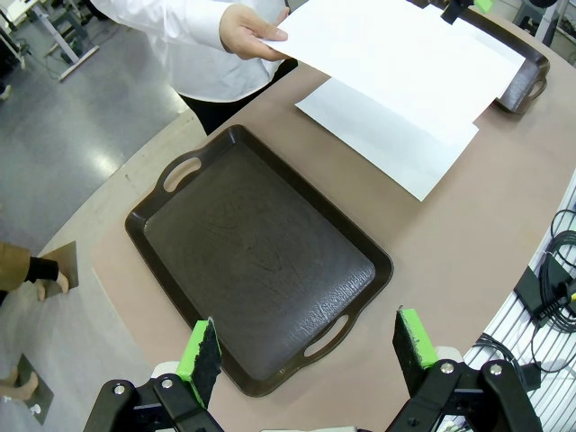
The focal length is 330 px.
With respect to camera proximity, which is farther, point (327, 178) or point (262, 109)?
point (262, 109)

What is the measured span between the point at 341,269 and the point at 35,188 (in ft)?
7.684

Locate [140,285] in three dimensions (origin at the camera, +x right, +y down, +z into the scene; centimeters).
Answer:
(-25.8, 11.6, 52.9)

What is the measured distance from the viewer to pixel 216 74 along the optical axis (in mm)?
706

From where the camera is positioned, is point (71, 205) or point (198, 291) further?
point (71, 205)

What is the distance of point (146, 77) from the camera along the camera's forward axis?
2.035 meters

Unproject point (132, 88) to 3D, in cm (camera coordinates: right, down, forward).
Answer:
(-110.0, -93.8, 201.9)

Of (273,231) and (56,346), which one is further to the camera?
(56,346)

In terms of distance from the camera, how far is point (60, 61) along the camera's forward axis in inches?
95.74

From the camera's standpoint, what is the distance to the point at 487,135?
1.760ft

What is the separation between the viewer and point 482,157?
521 millimetres

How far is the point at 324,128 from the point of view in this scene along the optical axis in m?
0.587

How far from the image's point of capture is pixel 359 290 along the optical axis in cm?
47.2

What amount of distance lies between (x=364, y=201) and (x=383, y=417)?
0.342 metres

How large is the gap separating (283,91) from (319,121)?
11.2cm

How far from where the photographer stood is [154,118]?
185.4 cm

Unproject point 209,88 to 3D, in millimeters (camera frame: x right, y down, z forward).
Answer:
(-191, -323, 744)

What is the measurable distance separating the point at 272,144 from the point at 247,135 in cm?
4.9

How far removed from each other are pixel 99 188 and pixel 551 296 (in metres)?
2.095

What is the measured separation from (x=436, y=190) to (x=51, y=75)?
11.311 ft

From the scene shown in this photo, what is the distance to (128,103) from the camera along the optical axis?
196.3 centimetres

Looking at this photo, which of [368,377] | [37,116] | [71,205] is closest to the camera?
[368,377]

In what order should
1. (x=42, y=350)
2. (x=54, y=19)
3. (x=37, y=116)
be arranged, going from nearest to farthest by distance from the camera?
(x=42, y=350) < (x=37, y=116) < (x=54, y=19)
